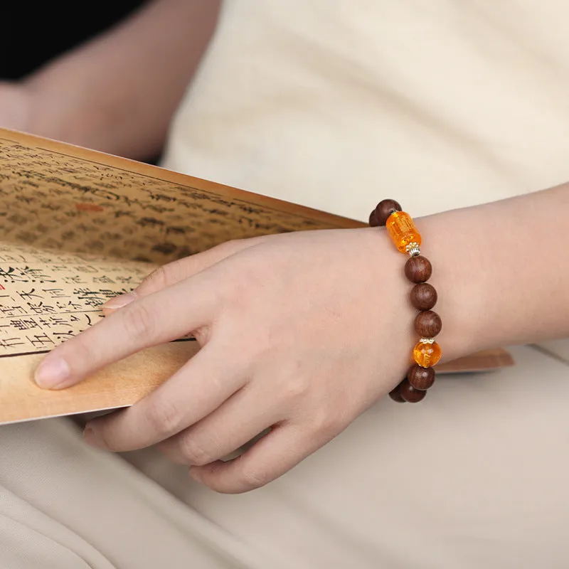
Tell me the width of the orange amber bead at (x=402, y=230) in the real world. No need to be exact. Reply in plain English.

Something like 1 cm.

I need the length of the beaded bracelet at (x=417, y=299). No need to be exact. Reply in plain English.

Roughly 7 cm.

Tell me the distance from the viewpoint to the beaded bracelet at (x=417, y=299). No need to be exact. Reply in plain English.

Maybe 33 cm.

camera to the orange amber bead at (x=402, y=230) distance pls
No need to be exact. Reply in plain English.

Somewhere near 33 cm.

